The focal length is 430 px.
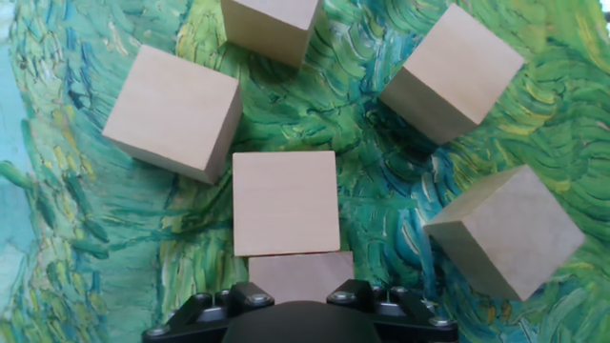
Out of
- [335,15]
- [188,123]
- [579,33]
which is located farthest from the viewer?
[579,33]

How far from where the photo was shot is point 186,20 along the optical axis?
315 millimetres

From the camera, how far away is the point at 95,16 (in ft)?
1.013

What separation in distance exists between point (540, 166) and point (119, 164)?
30.7 cm

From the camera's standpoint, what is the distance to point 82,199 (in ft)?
0.940

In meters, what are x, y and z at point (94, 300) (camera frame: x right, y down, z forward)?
(-0.136, 0.085, 0.276)

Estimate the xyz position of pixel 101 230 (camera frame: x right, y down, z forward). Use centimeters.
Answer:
(-13.6, 4.1, 28.4)

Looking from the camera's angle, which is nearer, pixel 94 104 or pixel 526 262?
pixel 526 262

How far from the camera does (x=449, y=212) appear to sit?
290mm

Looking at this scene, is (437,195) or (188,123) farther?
(437,195)

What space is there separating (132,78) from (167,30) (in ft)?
0.264

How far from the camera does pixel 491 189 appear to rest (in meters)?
0.271

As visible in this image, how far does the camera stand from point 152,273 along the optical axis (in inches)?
11.13

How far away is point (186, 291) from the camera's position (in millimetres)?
283

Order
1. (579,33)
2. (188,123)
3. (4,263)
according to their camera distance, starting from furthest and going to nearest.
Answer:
(579,33), (4,263), (188,123)

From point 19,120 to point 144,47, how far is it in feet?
0.372

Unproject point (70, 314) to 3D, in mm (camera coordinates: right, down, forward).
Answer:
(-150, 93, 273)

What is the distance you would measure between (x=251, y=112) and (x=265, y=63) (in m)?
0.039

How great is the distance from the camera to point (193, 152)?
24.3 cm

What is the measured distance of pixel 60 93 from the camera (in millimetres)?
297

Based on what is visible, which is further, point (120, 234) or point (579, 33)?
point (579, 33)

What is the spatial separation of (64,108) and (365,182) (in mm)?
215

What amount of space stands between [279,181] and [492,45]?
6.39 inches
